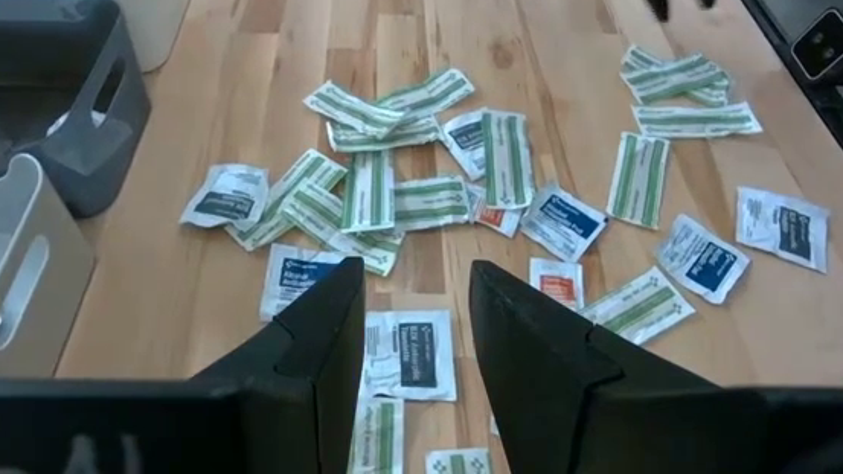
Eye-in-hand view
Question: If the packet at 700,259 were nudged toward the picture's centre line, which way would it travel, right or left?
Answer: Left

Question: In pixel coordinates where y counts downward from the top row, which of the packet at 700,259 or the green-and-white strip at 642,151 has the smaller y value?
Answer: The green-and-white strip

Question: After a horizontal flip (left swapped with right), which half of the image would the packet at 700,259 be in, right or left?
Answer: Left

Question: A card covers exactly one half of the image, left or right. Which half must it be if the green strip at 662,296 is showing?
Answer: Left

